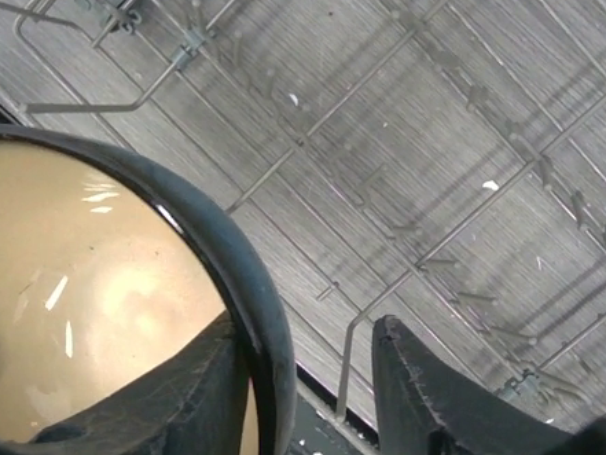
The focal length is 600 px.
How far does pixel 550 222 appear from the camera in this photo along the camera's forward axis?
15.90 inches

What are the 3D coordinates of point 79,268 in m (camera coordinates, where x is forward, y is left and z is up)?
(0.173, 0.064, -0.012)

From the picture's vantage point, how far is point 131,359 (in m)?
0.18

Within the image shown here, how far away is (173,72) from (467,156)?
209 mm

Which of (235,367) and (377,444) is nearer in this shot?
(235,367)

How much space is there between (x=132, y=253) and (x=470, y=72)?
0.29 metres

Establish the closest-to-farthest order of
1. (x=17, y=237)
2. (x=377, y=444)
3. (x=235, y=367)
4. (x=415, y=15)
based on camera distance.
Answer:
(x=235, y=367) < (x=17, y=237) < (x=415, y=15) < (x=377, y=444)

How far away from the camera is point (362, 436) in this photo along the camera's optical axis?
45.5cm

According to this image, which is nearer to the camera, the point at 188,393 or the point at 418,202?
the point at 188,393

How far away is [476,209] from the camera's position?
407 millimetres

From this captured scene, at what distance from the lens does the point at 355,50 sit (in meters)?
0.40

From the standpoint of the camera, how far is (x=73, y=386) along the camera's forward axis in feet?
0.59

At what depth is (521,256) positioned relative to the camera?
411 mm

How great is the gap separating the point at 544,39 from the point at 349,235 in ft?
0.59

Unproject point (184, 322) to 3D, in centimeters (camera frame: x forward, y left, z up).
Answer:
(17.5, 3.5, -2.8)

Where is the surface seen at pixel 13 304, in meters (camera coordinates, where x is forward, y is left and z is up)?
(0.173, 0.084, -0.022)

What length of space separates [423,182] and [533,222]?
0.08m

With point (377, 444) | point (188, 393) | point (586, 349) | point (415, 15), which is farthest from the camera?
point (377, 444)

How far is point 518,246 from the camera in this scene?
1.345 ft

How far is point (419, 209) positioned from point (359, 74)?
3.95 inches

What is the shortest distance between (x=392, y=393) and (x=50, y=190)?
0.330ft

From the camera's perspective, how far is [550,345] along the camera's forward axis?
1.384 feet

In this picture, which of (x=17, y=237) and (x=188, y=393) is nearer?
(x=188, y=393)
